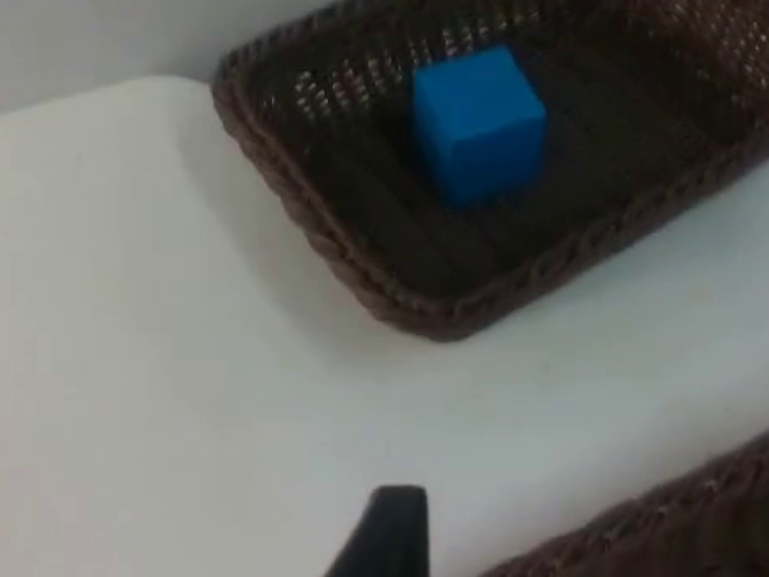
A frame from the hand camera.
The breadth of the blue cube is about 67 mm.
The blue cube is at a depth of 484 mm.
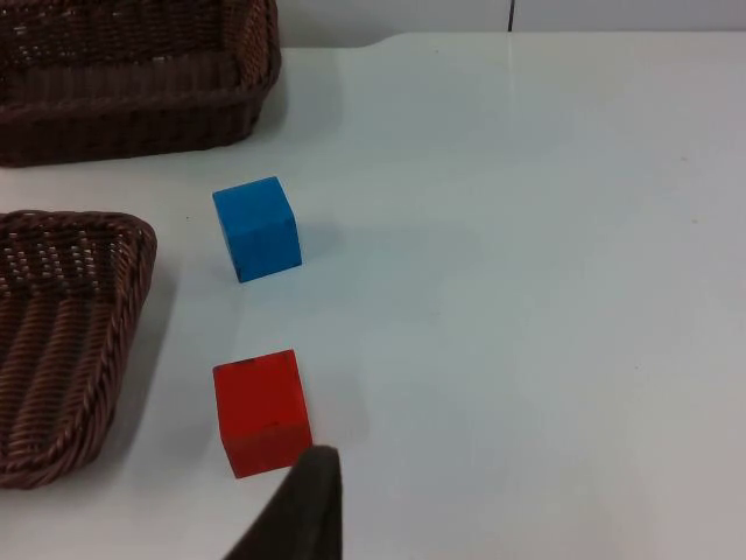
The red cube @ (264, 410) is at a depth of 390 mm.
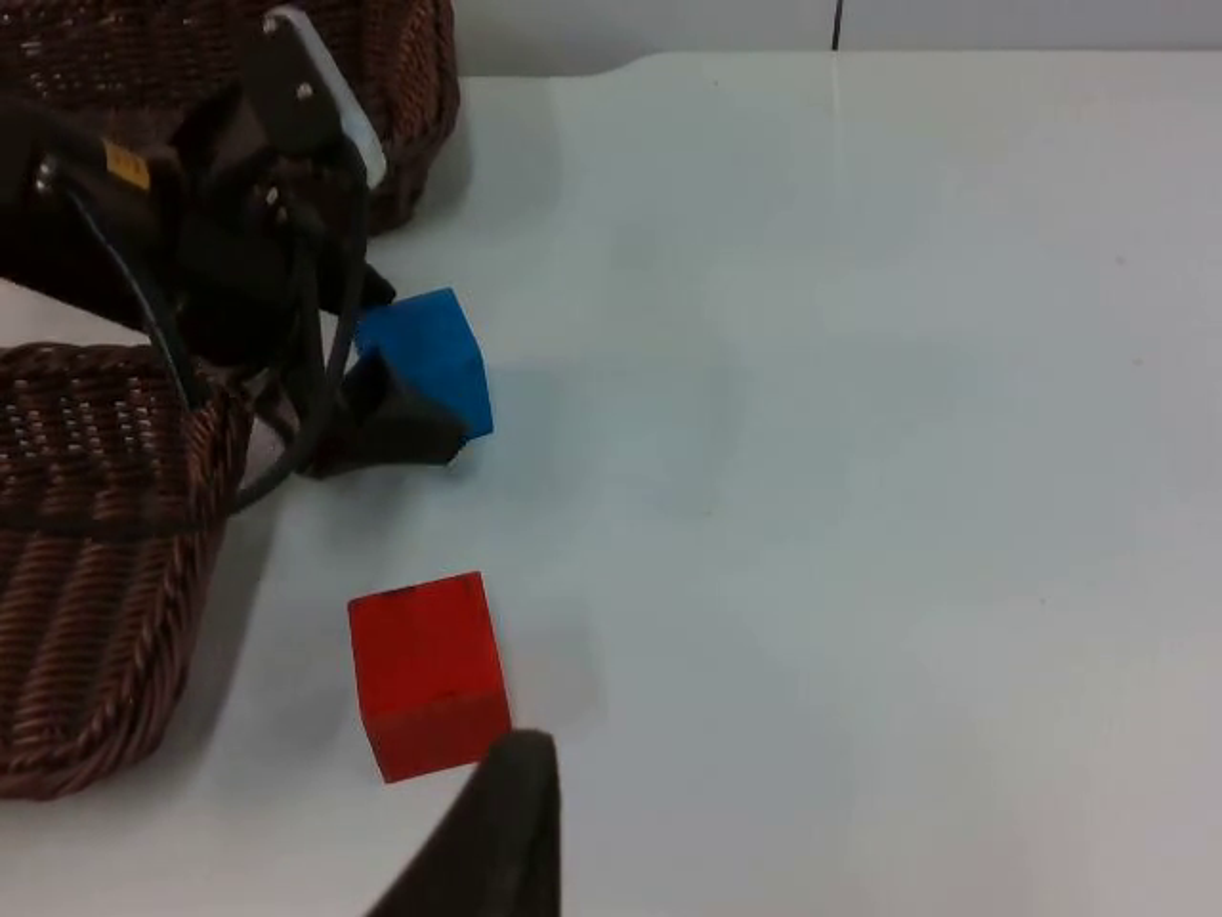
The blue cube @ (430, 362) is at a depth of 484 mm.
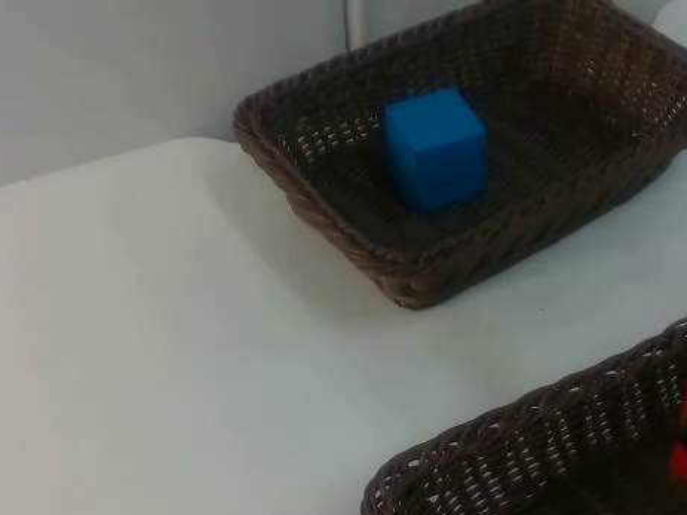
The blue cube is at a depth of 560 mm.
